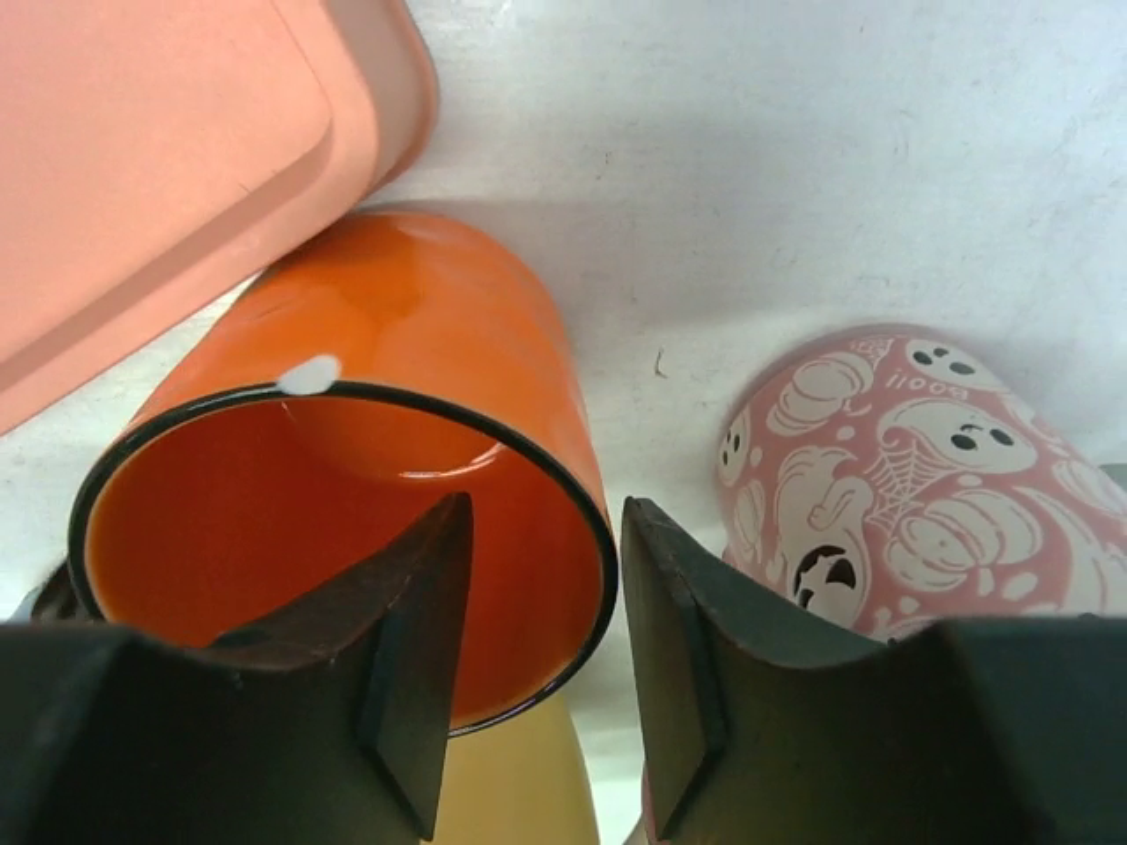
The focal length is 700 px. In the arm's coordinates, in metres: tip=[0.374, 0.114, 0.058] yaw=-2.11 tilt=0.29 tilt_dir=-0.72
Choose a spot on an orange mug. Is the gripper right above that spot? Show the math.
Orange mug: pixel (390, 374)
Spot straight below the gripper: (539, 384)
Error right in the image ≈ -0.022 m
Error up in the image ≈ 0.051 m
Image right, in the arm's axes = (cos(yaw), sin(yaw)) = (cos(-2.11), sin(-2.11)) = (-0.513, -0.858)
Image up, in the arm's axes = (-sin(yaw), cos(yaw)) = (0.858, -0.513)
Move = error right × image right + error up × image up = -0.022 × (-0.513, -0.858) + 0.051 × (0.858, -0.513) = (0.055, -0.007) m
Goal = tip + move = (0.374, 0.114) + (0.055, -0.007) = (0.429, 0.107) m
Distance to move = √(0.055² + (-0.007)²) = 0.055 m
Lined up (within 0.02 m)? 0.055 ≥ 0.02, so no
